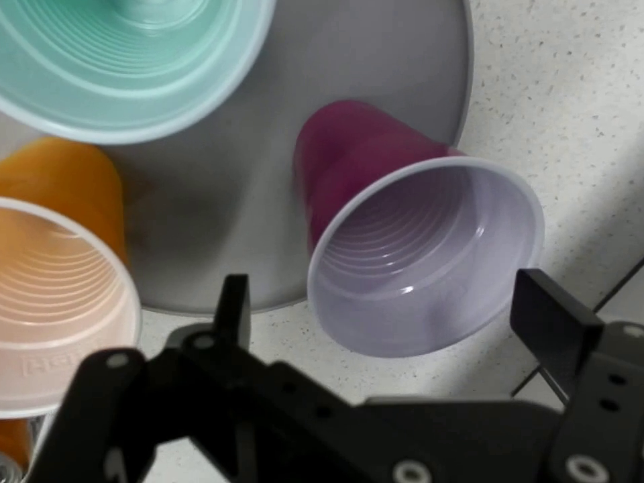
For the spot at pixel (587, 202) versus the spot at pixel (129, 247), closer to the camera is the spot at pixel (129, 247).
Measured from the camera, the farther of the spot at pixel (411, 296) and the spot at pixel (280, 149) is the spot at pixel (280, 149).
The camera sees the spot at pixel (269, 107) at a depth of 261 millimetres.
Between the spot at pixel (280, 149) and the spot at pixel (269, 107), the distance is 25 millimetres.
The spot at pixel (151, 231) sits 286 millimetres from the camera.
The depth of the spot at pixel (364, 83) is 263 millimetres.
The real-world distance between the spot at pixel (151, 231) and the spot at pixel (129, 247) is approximately 18 millimetres.
The Euclidean distance from the spot at pixel (587, 202) to the spot at pixel (411, 296) measures 183 millimetres.
